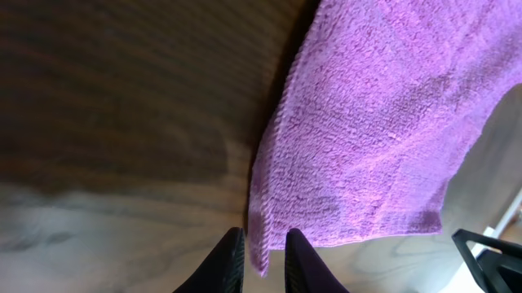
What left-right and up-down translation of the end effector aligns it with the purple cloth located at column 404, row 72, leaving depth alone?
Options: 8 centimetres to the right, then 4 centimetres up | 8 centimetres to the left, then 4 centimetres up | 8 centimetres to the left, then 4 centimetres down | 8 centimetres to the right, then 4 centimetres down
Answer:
8 centimetres to the right, then 4 centimetres up
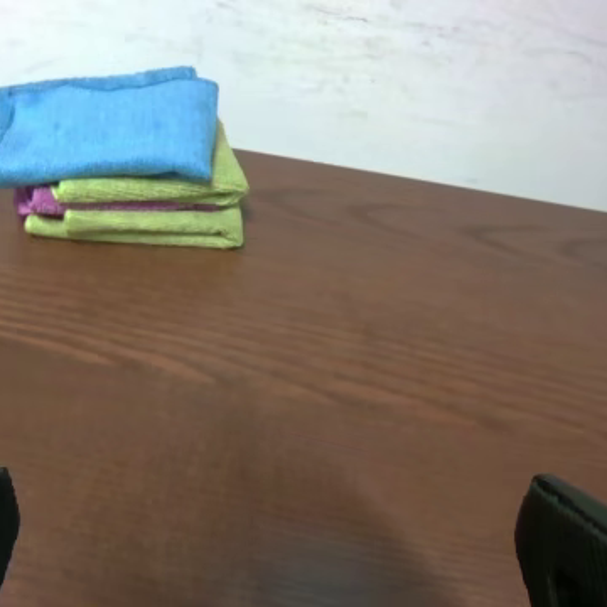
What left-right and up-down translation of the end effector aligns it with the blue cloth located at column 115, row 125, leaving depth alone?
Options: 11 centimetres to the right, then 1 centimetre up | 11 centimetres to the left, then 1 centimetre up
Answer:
11 centimetres to the left, then 1 centimetre up
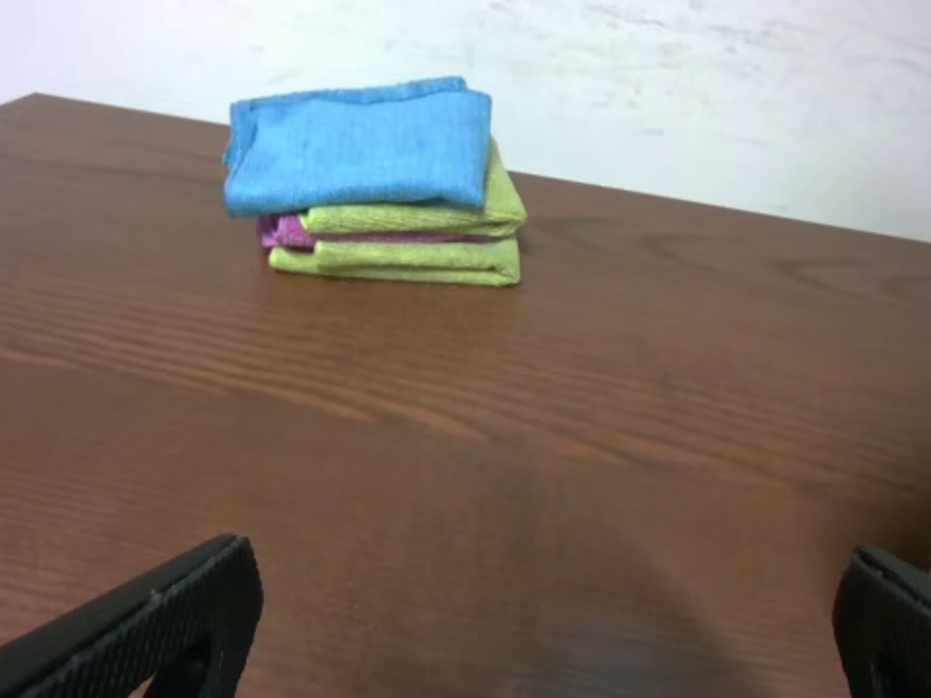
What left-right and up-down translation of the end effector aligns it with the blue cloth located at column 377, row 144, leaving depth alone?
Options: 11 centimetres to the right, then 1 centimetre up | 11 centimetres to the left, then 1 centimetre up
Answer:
11 centimetres to the left, then 1 centimetre up
